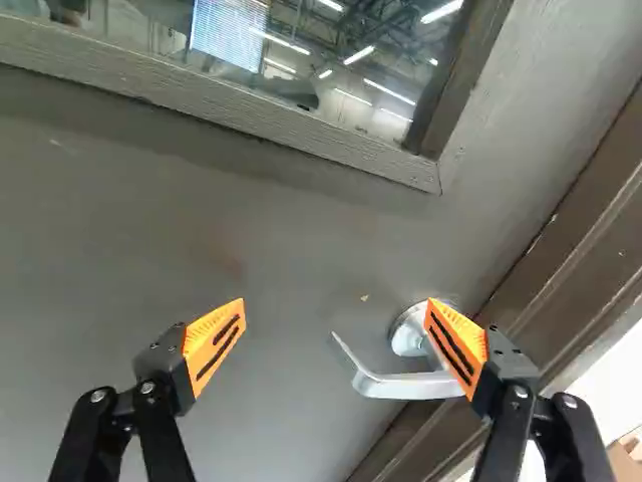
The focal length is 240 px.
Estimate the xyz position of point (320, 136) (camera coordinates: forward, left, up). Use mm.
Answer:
(144, 6, 70)

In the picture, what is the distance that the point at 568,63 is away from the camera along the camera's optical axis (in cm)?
16.7

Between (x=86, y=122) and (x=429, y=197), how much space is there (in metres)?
0.226

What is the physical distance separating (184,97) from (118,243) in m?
0.107

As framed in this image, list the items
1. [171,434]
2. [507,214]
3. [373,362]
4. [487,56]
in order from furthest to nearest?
[373,362] > [507,214] > [487,56] > [171,434]

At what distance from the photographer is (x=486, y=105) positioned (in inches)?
6.44

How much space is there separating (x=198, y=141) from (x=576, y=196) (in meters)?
0.309

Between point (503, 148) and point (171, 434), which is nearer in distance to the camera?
point (171, 434)

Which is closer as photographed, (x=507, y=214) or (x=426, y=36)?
(x=426, y=36)

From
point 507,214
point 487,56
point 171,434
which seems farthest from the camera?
point 507,214

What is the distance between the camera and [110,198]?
0.146m

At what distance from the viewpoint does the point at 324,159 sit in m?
0.160

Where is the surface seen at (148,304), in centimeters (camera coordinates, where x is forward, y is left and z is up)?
(18.4, 14.1, -4.1)

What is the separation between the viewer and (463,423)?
0.278 meters

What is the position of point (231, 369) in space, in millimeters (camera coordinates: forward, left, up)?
(238, 99, -117)

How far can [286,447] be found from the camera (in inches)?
13.24

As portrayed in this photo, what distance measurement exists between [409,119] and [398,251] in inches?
4.17

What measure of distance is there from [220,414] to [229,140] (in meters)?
0.289

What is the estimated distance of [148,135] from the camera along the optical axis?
13.4cm

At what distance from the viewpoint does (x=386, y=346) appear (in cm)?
27.5

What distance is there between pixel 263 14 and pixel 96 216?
6.28 inches

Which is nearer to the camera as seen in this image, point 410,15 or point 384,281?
point 410,15

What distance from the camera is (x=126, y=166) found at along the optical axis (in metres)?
0.139
